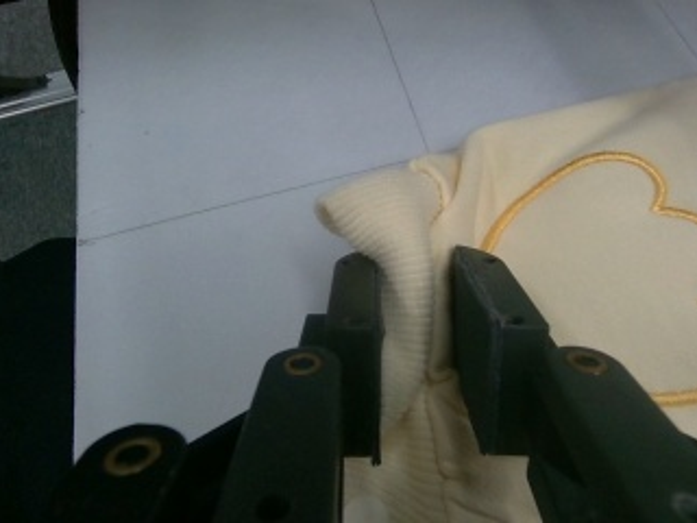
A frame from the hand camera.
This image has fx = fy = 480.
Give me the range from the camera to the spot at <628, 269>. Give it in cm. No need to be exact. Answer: 9
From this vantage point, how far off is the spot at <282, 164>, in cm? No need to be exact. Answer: 15
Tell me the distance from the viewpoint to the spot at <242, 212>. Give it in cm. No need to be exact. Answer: 14
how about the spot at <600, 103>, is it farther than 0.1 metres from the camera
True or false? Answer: true
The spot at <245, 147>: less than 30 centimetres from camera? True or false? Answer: true
